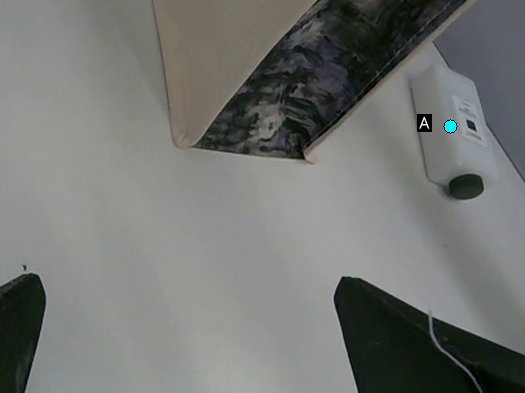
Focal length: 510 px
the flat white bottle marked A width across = 8.3 cm
